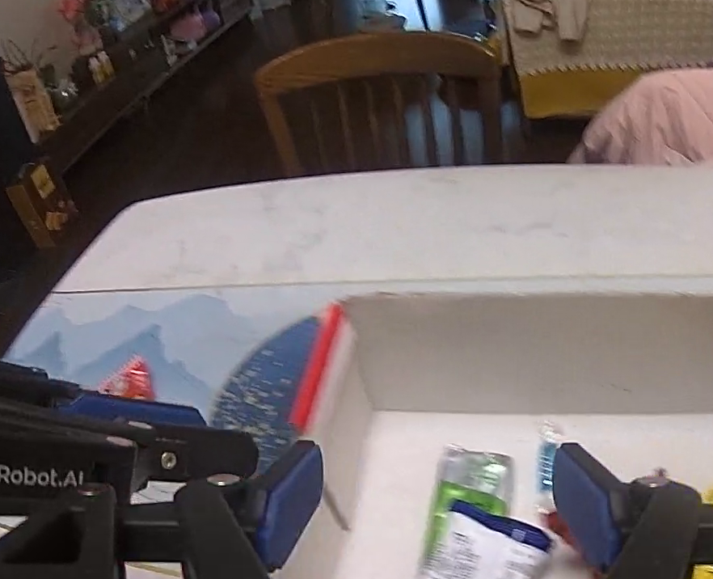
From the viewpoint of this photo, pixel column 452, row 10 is 364.0 centimetres away.
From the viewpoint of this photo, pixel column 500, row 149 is 102.6 centimetres away.
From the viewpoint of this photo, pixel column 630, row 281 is 46.9 centimetres away.
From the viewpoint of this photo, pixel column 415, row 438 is 40.2 centimetres away.
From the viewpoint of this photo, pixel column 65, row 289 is 66.0 centimetres away.
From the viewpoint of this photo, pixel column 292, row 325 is 52.2 centimetres away.
